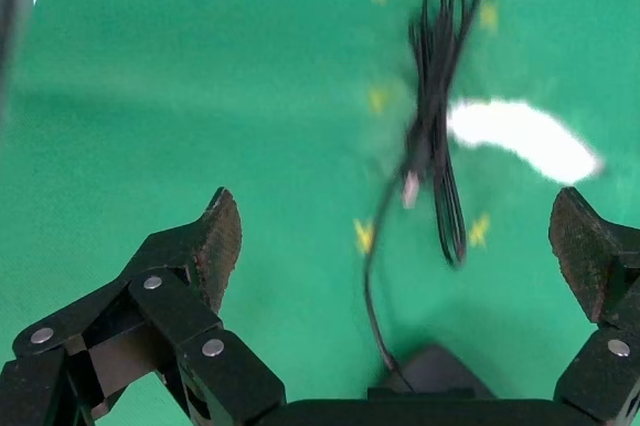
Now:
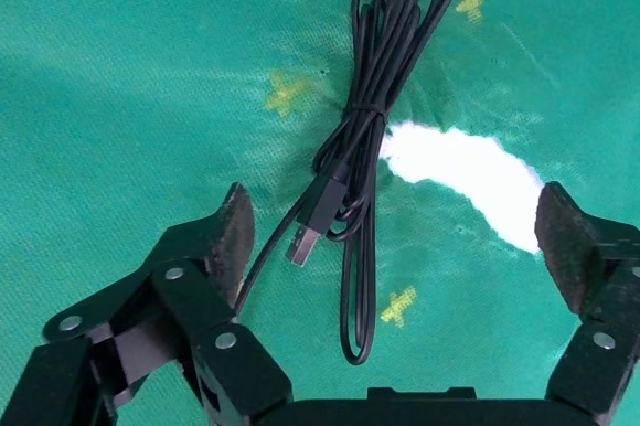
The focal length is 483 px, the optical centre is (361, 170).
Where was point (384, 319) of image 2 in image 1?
[472, 238]
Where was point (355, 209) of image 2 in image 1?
[438, 169]
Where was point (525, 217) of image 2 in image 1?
[560, 155]
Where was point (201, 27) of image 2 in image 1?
[314, 63]
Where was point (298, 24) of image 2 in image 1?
[375, 49]
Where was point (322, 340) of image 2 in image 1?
[430, 260]
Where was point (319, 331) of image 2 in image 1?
[427, 254]
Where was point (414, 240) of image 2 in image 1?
[481, 182]
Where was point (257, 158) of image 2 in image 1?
[365, 142]
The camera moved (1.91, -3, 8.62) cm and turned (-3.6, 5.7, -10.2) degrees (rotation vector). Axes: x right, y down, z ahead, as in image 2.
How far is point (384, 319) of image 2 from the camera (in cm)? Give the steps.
Same point in image 1: (472, 238)
Lens distortion: small
Corrected for the turn = (472, 238) rotated by (3.6, -5.7, 10.2) degrees = (411, 220)
Shift in y = 220 - 319 = -99 px
Pixels from centre = 220 - 170 = 50 px
Depth = (focal length * move down - pixels from centre * move ahead) / shift = (483 * (-3) - 50 * 8.62) / (-99) = (-1449 - 431) / (-99) = -1880 / (-99) = 19.0 cm
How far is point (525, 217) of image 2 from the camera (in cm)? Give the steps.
Same point in image 1: (560, 155)
Lens distortion: small
Corrected for the turn = (560, 155) rotated by (3.6, -5.7, 10.2) degrees = (509, 156)
Shift in y = 156 - 217 = -61 px
Pixels from centre = 156 - 170 = -14 px
Depth = (focal length * move down - pixels from centre * move ahead) / shift = (483 * (-3) - (-14) * 8.62) / (-61) = (-1449 - (-120.68)) / (-61) = -1328.32 / (-61) = 21.8 cm
